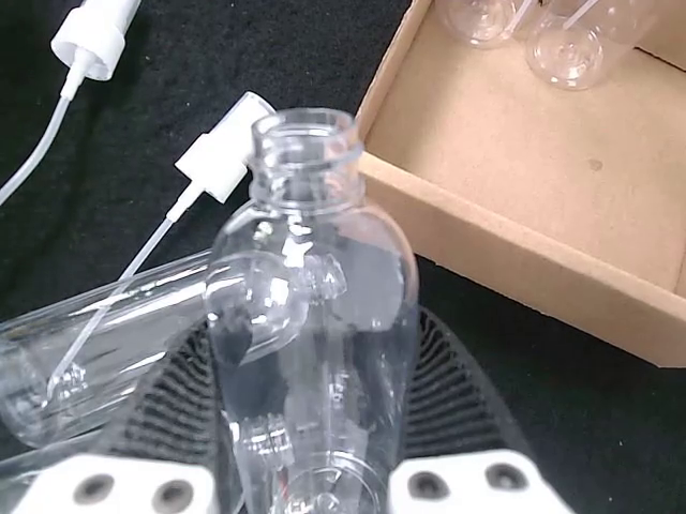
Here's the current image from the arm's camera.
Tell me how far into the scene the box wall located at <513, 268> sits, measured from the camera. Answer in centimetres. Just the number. 16.0
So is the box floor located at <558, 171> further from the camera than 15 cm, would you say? Yes.
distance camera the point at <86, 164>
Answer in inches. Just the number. 7.6
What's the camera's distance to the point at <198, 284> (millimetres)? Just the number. 185
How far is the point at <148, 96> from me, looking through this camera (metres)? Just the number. 0.200
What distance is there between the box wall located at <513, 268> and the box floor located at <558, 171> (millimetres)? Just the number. 77
